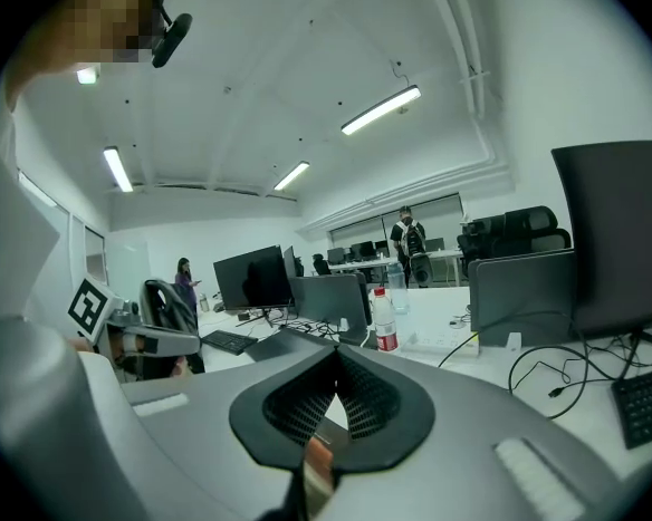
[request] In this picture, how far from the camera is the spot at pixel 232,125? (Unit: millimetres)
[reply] Estimated at 2037 mm.
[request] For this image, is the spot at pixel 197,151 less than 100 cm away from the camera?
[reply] no
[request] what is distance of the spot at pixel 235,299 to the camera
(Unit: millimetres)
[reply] Depth: 1071 mm.
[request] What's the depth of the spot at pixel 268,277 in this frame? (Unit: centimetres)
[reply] About 95 cm from the camera.
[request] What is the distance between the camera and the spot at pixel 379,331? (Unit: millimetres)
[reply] That's 446 mm.
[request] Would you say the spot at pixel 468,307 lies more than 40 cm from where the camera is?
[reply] yes
